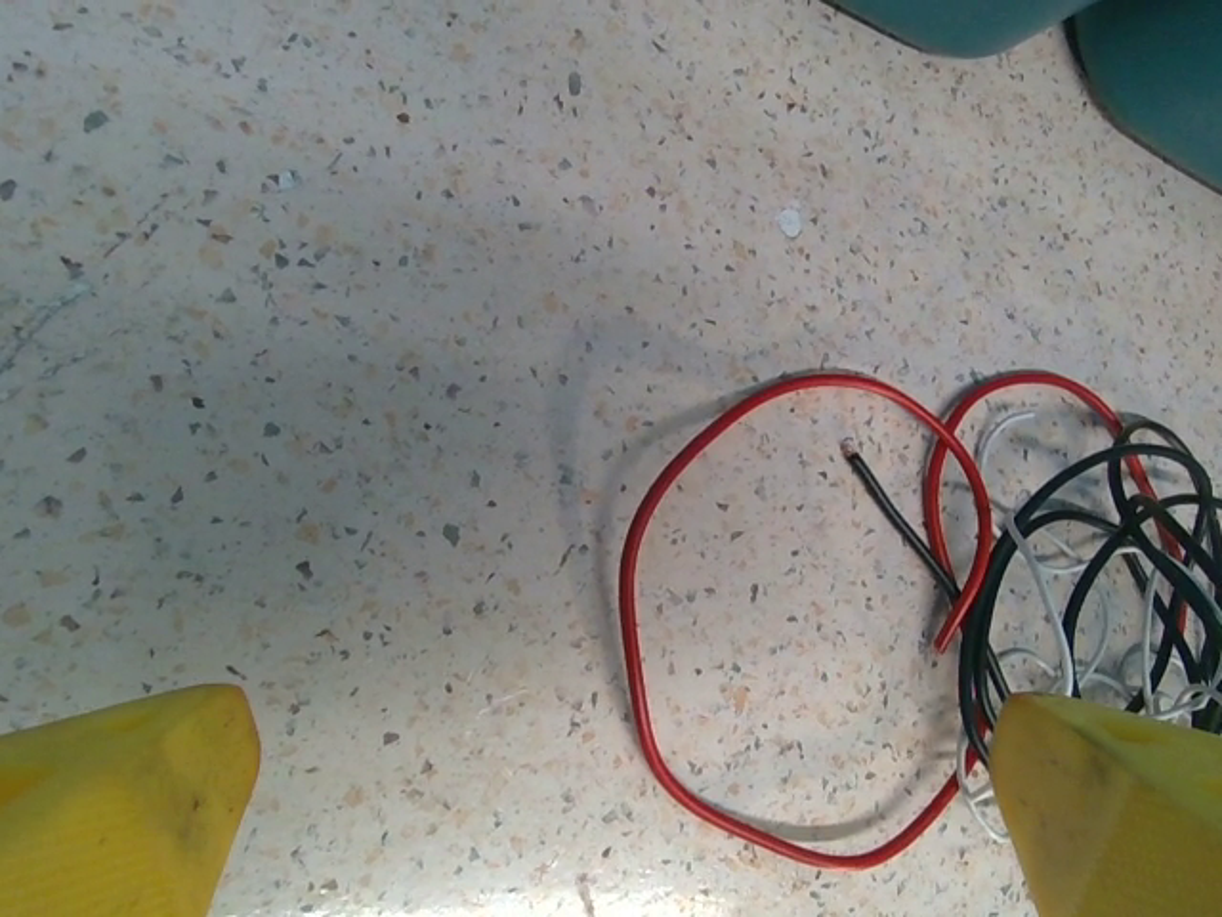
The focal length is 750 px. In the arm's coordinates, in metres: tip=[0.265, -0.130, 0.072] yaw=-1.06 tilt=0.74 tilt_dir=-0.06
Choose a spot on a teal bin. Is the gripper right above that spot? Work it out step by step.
Teal bin: at (1152, 56)
Going straight down, the gripper lands at: (486, 664)
Error right in the picture ~ 0.195 m
Error up in the picture ~ 0.172 m
Picture right, in the arm's axes = (cos(yaw), sin(yaw)) = (cos(-1.06), sin(-1.06)) = (0.489, -0.872)
Picture up, in the arm's axes = (-sin(yaw), cos(yaw)) = (0.872, 0.489)
Move = error right * picture right + error up * picture up = 0.195 * (0.489, -0.872) + 0.172 * (0.872, 0.489) = (0.245, -0.086) m
New position = tip + move = (0.265, -0.130) + (0.245, -0.086) = (0.510, -0.216) m
Length of the move = sqrt(0.245**2 + (-0.086)**2) = 0.260 m
Lined up (within 0.02 m)? 0.260 >= 0.02, so no
